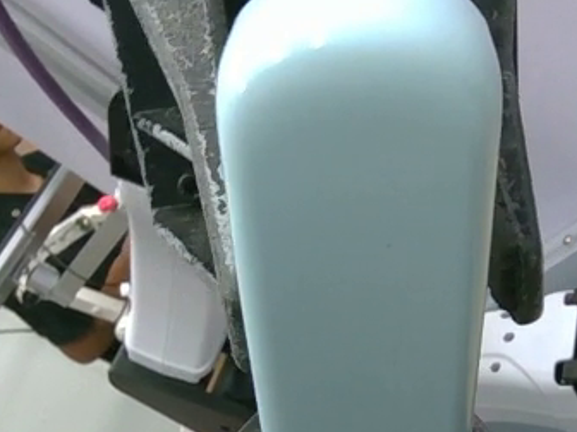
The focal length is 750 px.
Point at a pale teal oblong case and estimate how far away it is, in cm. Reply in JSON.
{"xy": [358, 105], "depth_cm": 6.8}
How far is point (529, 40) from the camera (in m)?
0.572
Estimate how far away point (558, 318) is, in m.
0.389
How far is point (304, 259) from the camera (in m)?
0.078
